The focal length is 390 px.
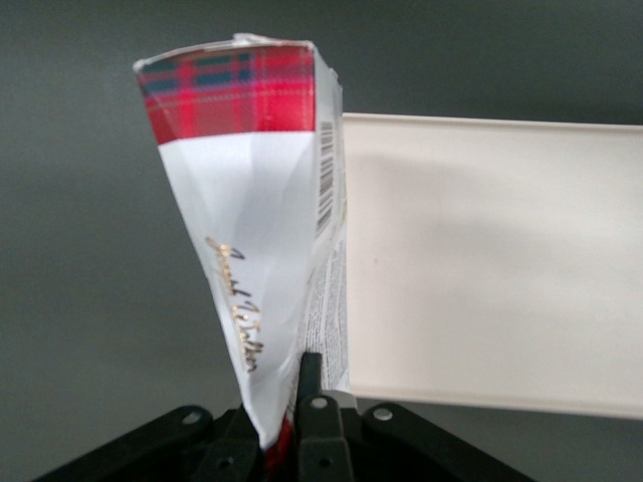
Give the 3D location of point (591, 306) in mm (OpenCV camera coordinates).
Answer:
(250, 57, 363)

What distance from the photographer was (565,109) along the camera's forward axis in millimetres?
325

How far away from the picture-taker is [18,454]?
0.44m

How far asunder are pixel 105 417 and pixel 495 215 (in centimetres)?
45.4

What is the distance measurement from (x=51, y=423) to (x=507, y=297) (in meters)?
0.50

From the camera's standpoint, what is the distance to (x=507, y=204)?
346 millimetres

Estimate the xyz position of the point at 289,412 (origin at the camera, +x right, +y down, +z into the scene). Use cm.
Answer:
(-1.0, 4.9, 11.4)

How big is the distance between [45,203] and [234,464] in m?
0.39

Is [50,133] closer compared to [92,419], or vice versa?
[50,133]

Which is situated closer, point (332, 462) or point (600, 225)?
point (332, 462)

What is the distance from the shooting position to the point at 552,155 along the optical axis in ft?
1.10

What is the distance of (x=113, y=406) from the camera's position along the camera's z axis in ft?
1.38

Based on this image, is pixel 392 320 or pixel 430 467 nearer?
pixel 430 467

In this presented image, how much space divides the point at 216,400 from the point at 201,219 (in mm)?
373

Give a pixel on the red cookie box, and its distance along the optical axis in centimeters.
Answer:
(256, 231), 9.0 centimeters

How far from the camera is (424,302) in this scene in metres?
0.37

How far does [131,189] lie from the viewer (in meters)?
0.36

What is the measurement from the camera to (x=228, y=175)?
3.42 inches
